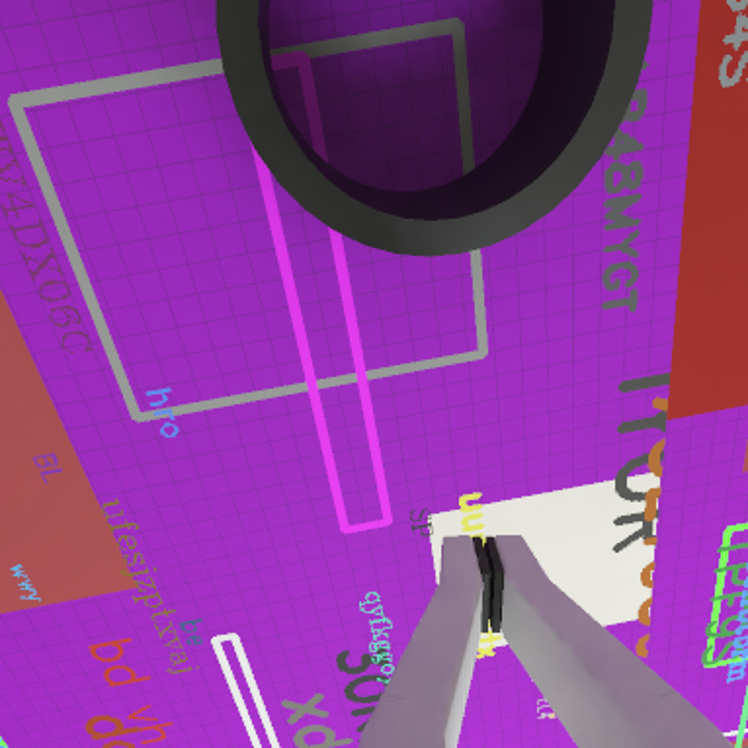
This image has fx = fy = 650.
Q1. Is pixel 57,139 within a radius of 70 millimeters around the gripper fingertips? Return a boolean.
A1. False

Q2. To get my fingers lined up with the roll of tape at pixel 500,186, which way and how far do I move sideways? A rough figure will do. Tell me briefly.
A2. For the roll of tape: 8 millimeters right.

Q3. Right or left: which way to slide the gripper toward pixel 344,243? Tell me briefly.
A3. left

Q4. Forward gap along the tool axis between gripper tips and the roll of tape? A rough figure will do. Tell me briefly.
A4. 55 millimeters.

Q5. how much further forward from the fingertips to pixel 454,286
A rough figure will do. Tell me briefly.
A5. 93 millimeters along the approach axis.

